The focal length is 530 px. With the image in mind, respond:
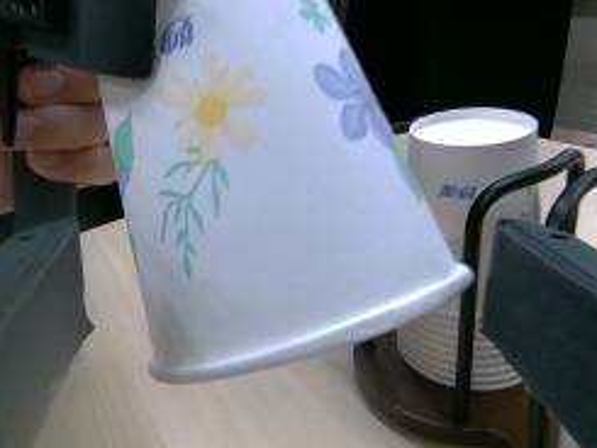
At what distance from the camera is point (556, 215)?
18.1cm

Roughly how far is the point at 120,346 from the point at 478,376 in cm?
22.1

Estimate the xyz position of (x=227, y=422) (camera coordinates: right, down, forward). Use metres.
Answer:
(-0.038, 0.105, 0.280)

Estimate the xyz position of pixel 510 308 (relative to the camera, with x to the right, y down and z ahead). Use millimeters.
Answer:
(36, 14, 96)

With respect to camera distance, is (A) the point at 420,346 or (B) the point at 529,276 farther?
(A) the point at 420,346

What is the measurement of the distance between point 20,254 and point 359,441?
223mm

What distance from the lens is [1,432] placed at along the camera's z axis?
2.48 inches

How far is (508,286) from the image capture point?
96 millimetres

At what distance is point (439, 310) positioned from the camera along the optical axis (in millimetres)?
256

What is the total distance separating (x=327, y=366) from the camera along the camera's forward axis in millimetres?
313

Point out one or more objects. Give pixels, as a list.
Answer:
- black wire holder (469,298)
- cup (271,166)

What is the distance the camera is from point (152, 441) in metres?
0.27

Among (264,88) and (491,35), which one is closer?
(264,88)

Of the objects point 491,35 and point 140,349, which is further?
point 491,35

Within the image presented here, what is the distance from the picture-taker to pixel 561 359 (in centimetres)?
8.4

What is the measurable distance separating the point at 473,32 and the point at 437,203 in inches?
32.89

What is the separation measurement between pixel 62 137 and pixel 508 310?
6.12 inches

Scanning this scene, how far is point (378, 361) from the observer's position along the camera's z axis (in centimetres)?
29.5
